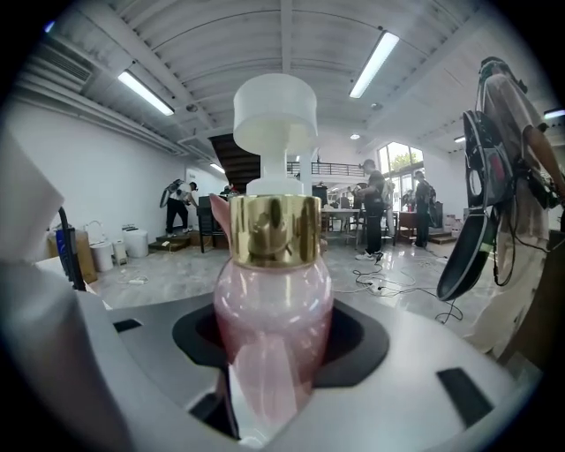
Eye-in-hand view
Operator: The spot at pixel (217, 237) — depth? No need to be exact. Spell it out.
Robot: Two hundred eighty-one centimetres.
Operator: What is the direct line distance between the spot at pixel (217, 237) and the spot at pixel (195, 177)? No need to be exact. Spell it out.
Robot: Three hundred eleven centimetres.
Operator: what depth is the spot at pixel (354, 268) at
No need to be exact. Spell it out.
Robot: One hundred sixty-four centimetres.
